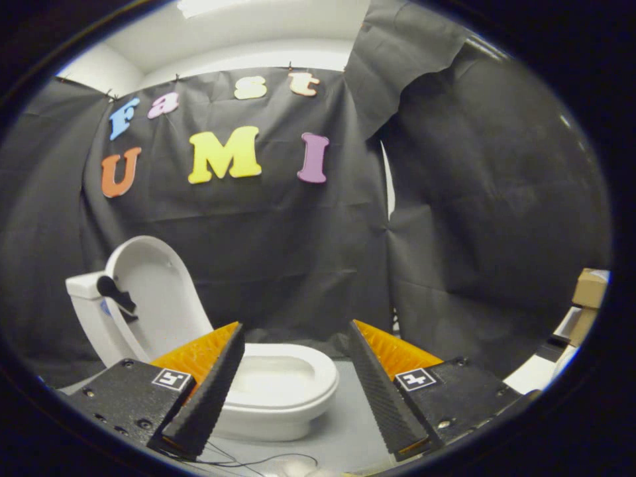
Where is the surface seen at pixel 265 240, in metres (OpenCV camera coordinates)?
(-0.274, 0.010, 1.107)

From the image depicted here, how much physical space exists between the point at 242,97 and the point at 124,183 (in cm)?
91.8

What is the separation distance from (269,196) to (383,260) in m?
0.722

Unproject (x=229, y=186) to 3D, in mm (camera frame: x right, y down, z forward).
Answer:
(-449, -310, 1002)

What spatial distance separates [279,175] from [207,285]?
2.600 ft

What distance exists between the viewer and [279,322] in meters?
1.199

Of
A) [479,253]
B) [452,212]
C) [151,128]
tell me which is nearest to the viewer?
[479,253]

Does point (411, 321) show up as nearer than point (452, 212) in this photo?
No

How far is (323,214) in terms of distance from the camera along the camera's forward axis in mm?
1162

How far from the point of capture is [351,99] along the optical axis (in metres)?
1.043

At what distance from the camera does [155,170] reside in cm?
87.0

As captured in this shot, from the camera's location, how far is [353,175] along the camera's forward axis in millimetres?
1108

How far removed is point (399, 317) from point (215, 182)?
1.251 m

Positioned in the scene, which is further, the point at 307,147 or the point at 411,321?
the point at 307,147

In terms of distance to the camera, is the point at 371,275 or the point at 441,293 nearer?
the point at 441,293

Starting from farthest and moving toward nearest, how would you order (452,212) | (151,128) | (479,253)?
(151,128)
(452,212)
(479,253)

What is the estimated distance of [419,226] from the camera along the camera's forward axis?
2.798ft

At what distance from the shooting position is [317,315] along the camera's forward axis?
3.987 feet

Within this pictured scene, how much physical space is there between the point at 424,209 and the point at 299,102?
97.1 cm

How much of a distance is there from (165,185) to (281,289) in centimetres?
94.2

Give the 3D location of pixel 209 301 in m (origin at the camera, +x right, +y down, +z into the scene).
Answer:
(-0.614, 0.411, 1.053)

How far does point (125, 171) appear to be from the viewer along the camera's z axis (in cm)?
79.6

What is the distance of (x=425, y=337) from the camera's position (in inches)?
29.95
